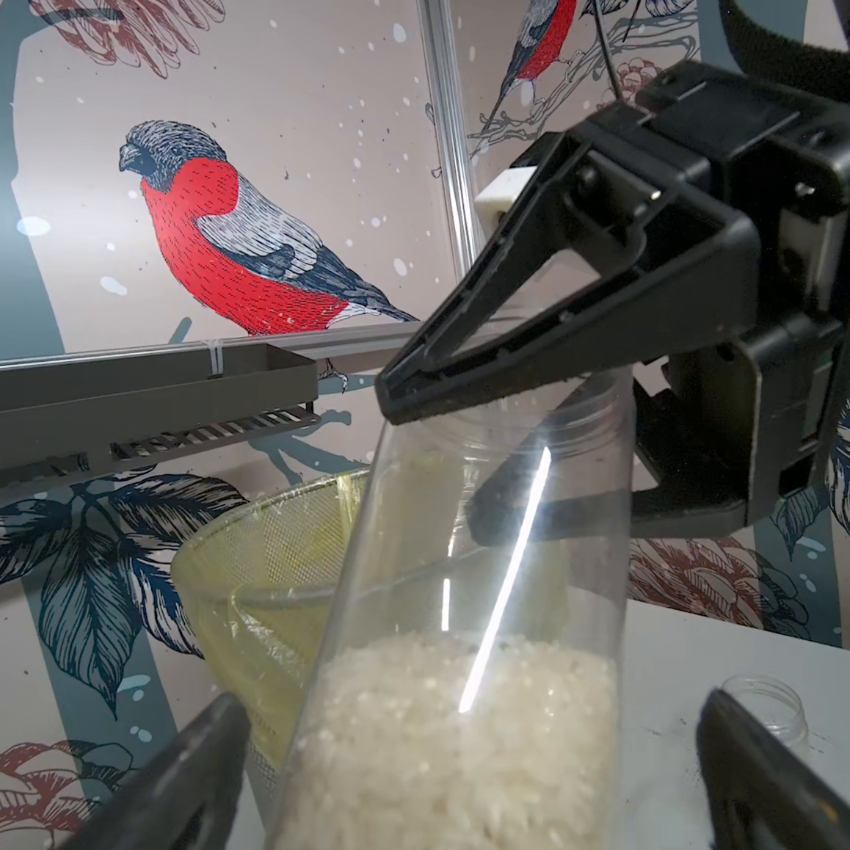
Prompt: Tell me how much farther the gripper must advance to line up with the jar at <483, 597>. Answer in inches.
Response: 0.3

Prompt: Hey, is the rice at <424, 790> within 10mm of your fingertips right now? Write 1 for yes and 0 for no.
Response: 0

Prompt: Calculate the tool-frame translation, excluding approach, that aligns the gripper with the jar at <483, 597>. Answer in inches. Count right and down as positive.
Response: [0.1, -0.8]

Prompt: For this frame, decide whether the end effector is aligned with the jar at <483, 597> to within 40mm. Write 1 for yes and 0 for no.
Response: 1

